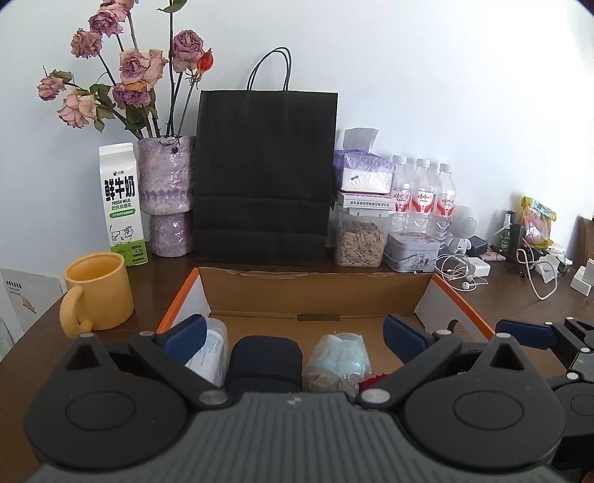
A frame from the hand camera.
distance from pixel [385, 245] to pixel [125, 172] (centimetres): 51.2
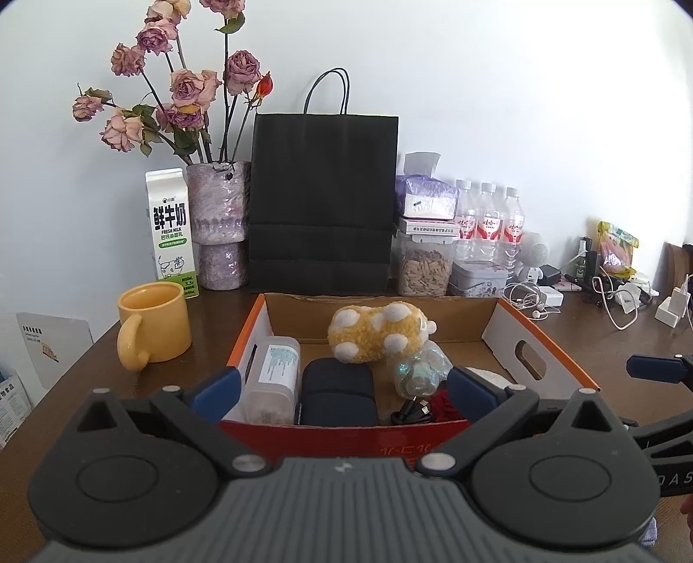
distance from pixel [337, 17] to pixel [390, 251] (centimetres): 52.1
